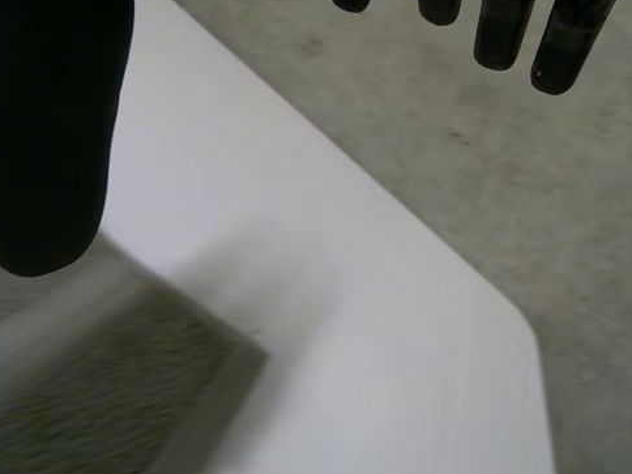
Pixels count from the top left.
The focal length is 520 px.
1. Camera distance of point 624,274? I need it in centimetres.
59.9 centimetres
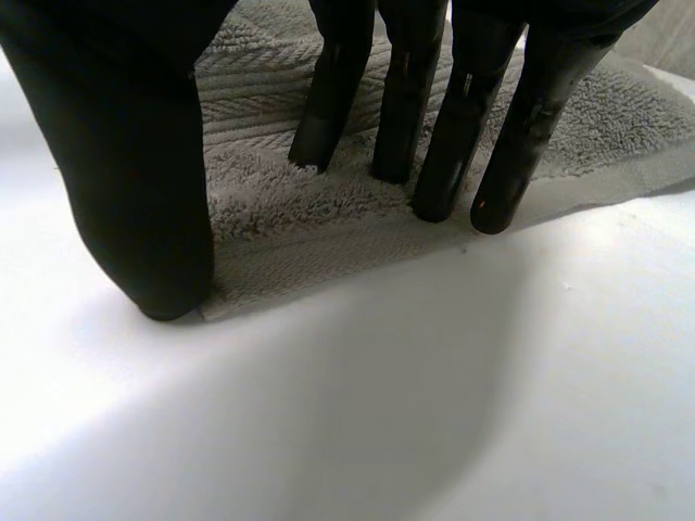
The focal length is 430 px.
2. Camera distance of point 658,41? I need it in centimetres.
57.8 centimetres
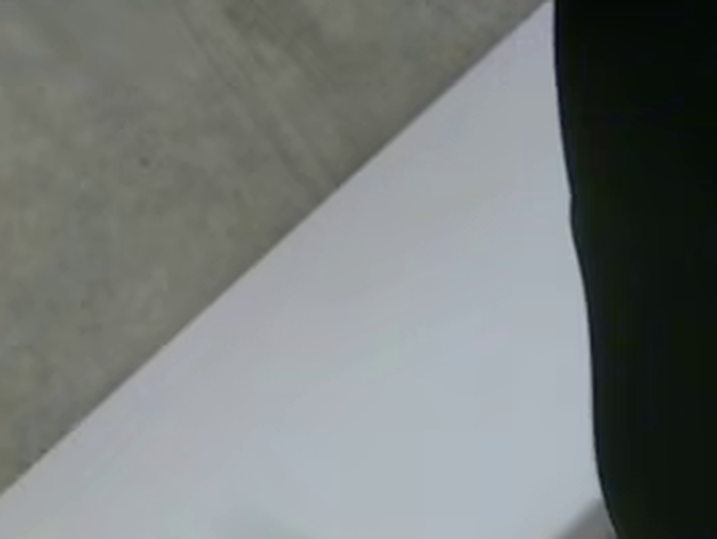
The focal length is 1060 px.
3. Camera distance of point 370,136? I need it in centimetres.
66.0 centimetres
